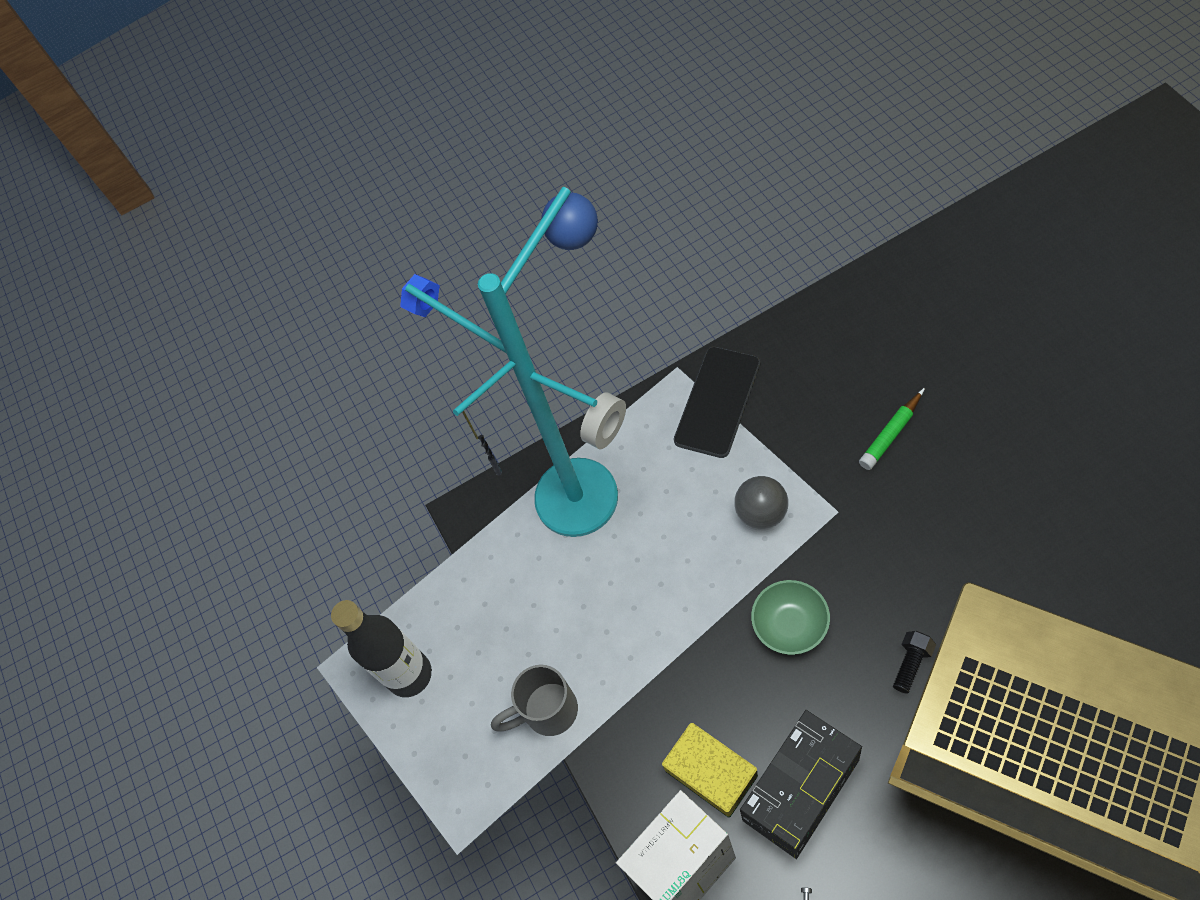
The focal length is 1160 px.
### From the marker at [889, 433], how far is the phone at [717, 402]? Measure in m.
roughly 0.23m

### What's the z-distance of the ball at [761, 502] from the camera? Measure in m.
Somewhere near 1.41m.

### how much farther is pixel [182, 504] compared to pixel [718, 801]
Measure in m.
My estimate is 1.08m.

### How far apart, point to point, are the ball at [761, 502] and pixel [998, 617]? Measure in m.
approx 0.30m

